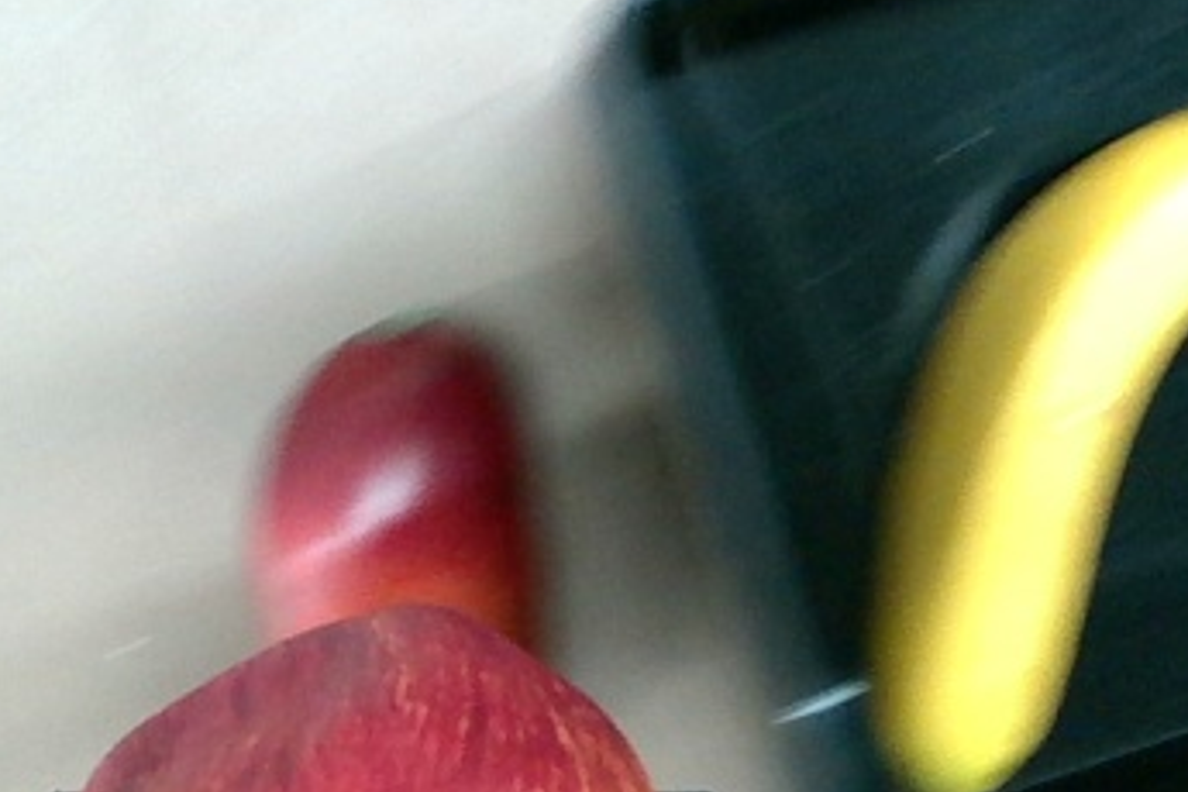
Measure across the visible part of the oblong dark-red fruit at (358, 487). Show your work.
Real size ≈ 5.8 cm
Edges: (263, 487), (528, 487)
Apparent size = 528 − 263 = 265 px
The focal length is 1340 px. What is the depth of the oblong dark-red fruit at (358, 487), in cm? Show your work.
Depth = focal length × real size ÷ apparent size = 1340 × 5.8 ÷ 265 = 29.3 cm
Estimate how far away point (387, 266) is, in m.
0.32
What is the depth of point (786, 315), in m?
0.33
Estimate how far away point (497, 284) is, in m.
0.33
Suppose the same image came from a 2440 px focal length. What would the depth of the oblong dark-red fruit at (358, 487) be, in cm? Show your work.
Depth = focal length × real size ÷ apparent size = 2440 × 5.8 ÷ 265 = 53.4 cm
